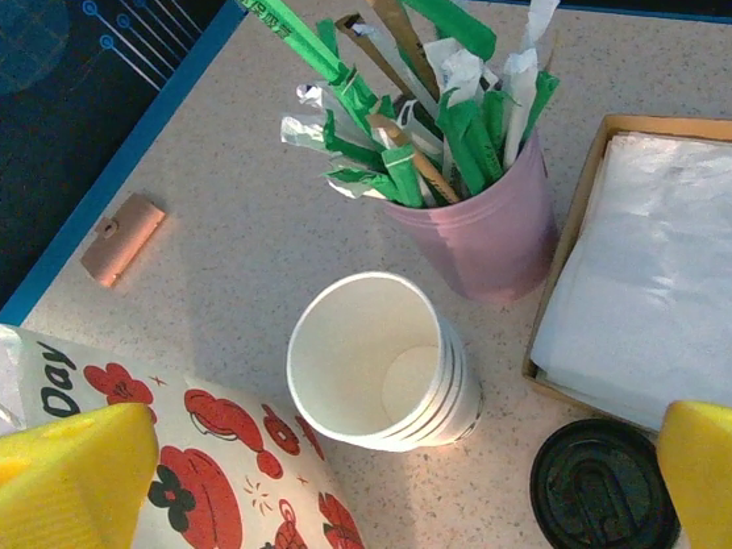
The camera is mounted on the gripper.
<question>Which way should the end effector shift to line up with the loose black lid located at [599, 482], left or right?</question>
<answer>right</answer>
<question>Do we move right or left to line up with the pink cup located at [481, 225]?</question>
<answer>right</answer>
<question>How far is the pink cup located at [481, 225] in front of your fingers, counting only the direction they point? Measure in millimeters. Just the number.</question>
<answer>211</answer>
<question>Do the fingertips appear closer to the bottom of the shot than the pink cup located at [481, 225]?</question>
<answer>yes</answer>
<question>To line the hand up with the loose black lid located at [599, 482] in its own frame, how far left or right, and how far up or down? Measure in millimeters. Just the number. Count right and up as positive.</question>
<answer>[121, -199]</answer>
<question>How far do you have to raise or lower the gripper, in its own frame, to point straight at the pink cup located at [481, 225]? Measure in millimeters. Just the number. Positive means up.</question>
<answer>-57</answer>
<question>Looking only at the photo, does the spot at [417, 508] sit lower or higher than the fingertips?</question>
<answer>lower</answer>
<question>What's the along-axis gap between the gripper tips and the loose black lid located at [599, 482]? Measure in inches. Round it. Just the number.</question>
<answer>6</answer>
